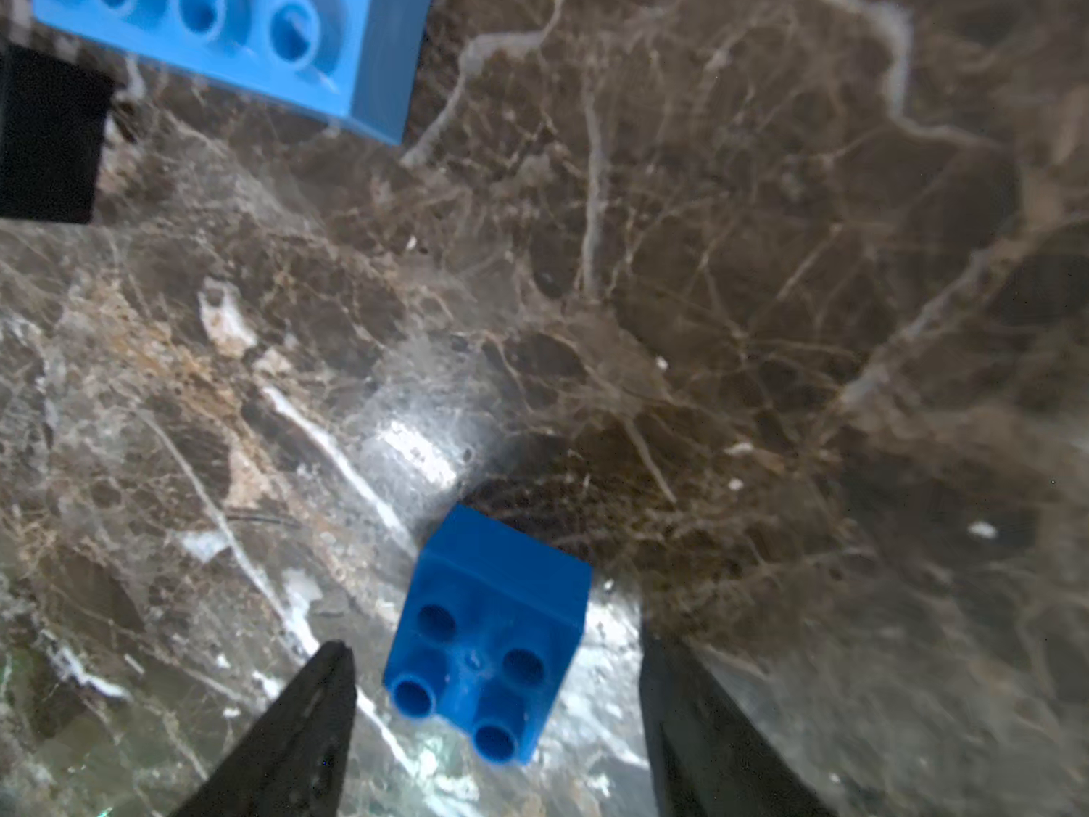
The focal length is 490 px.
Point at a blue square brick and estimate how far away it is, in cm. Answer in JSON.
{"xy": [490, 629], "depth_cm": 8.5}
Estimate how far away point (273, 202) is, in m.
0.102
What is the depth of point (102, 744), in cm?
15.7
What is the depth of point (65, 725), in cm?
16.0
